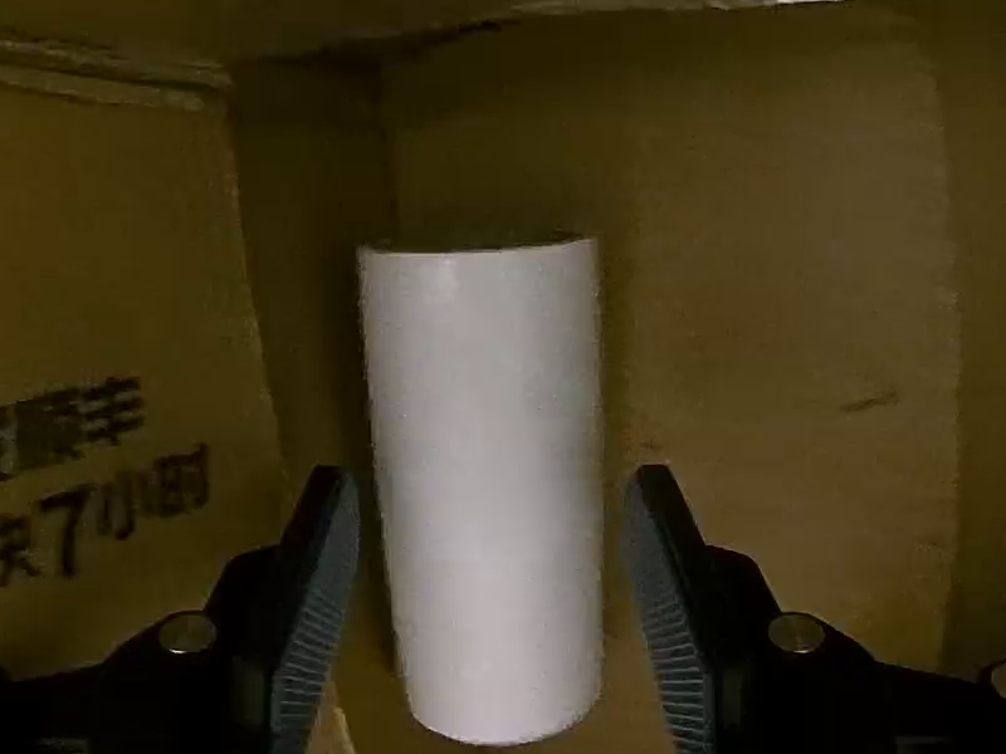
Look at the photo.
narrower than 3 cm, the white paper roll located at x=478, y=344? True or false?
False
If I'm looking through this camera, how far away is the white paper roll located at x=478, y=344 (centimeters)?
I'd say 13.1 cm.
